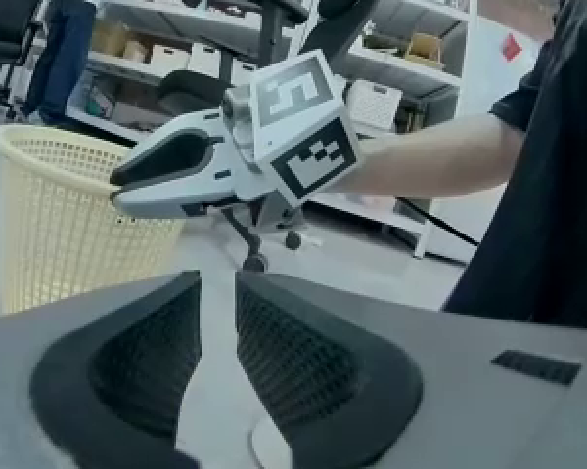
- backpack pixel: Can't see any backpack.
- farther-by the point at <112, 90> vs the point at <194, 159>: 135.1 centimeters.
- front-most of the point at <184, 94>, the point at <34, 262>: The point at <34, 262>.
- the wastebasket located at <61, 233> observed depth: 21.7 centimeters.
